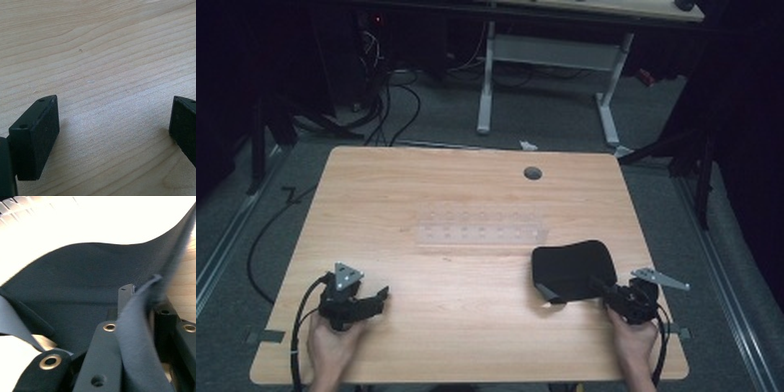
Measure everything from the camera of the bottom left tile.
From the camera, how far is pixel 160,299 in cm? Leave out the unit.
9
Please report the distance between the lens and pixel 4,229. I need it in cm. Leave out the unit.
33
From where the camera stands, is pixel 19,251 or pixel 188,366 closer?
pixel 188,366
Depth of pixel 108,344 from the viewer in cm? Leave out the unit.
7
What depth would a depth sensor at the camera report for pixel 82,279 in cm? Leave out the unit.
21
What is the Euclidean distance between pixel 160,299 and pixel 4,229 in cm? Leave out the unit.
33
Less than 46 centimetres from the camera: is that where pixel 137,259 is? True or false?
True
